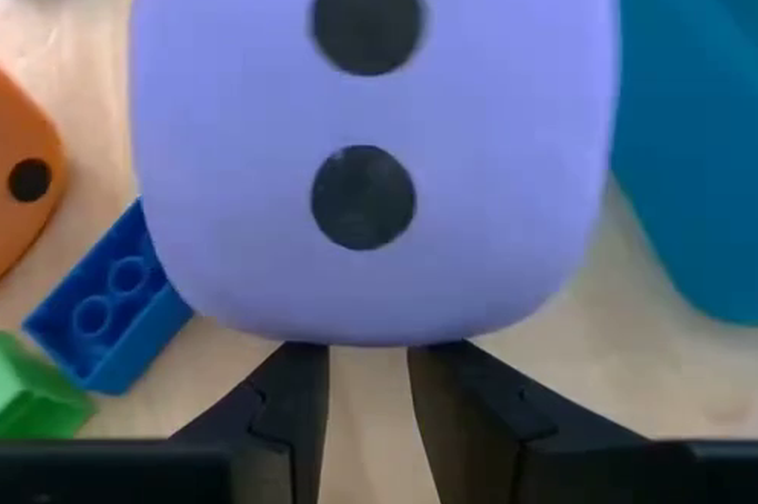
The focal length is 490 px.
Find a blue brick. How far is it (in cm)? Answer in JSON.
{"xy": [112, 315], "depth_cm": 15.1}
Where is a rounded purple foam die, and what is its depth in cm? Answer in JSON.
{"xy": [373, 109], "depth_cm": 7.4}
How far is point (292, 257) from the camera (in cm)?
7.8
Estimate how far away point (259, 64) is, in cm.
7.2
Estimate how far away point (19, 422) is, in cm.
13.6
